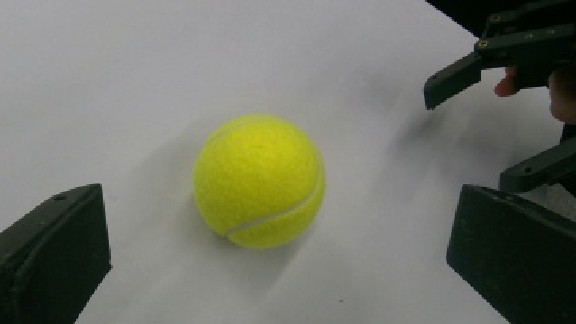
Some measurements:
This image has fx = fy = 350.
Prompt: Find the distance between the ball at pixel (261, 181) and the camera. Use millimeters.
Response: 145 millimeters

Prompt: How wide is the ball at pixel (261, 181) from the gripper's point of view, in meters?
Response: 0.062 meters

